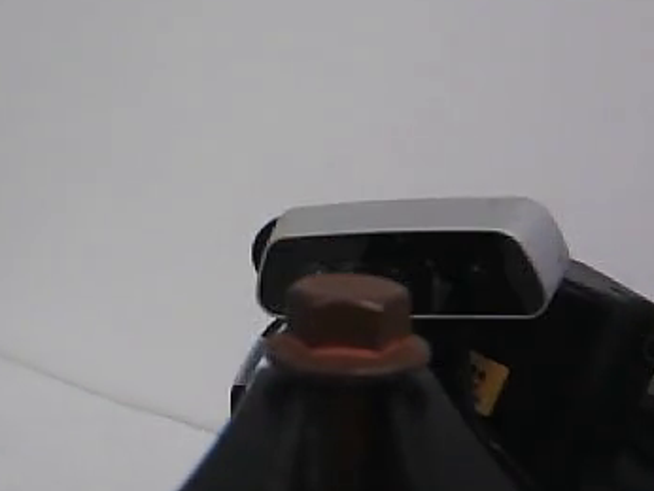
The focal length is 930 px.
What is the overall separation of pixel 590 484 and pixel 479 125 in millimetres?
396

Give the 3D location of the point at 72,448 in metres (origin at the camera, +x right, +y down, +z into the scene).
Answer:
(-0.194, 0.154, 0.728)

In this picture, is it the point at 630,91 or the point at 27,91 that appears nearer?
the point at 630,91

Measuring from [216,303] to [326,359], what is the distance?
648 millimetres

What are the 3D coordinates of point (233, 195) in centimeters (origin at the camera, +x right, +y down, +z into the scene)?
(-7.2, -3.9, 71.3)

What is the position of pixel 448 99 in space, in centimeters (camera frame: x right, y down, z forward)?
(8.5, -10.3, 64.7)

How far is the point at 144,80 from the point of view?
70.1 centimetres

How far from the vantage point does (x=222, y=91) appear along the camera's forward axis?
0.688 meters

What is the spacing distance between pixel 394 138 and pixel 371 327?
22.17 inches

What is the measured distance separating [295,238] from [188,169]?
49.9 centimetres

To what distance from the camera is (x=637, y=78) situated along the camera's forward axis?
611 millimetres

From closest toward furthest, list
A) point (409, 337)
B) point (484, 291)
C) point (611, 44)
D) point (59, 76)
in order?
point (409, 337)
point (484, 291)
point (611, 44)
point (59, 76)

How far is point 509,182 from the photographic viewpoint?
2.155 ft

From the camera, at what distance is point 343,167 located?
2.233 feet

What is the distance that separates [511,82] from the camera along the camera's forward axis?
2.074 feet

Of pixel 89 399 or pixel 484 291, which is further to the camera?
pixel 89 399

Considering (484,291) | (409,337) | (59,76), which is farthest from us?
(59,76)

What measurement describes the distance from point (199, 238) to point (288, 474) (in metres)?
0.650

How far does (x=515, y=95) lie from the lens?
63.5cm

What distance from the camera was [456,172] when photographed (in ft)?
2.172

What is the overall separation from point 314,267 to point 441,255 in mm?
32

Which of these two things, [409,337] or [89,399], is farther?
[89,399]

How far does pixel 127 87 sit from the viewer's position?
27.84 inches
